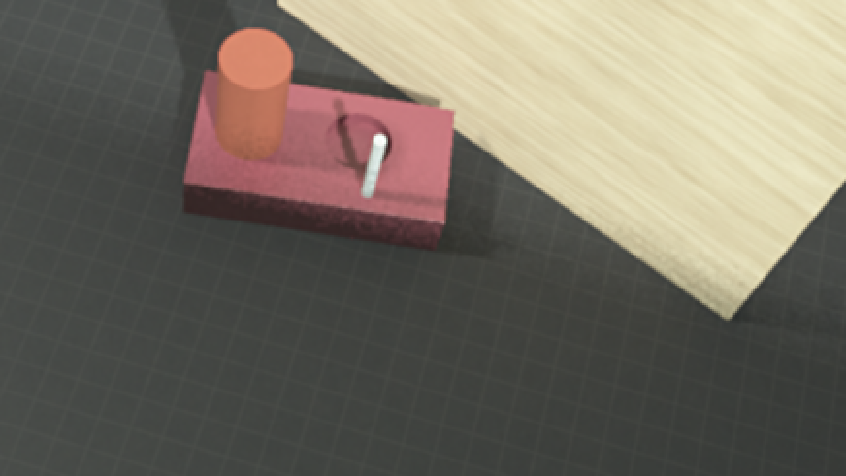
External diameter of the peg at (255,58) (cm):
3
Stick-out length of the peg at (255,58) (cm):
5
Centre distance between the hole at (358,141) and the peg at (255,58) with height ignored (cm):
4
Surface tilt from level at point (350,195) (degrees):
1
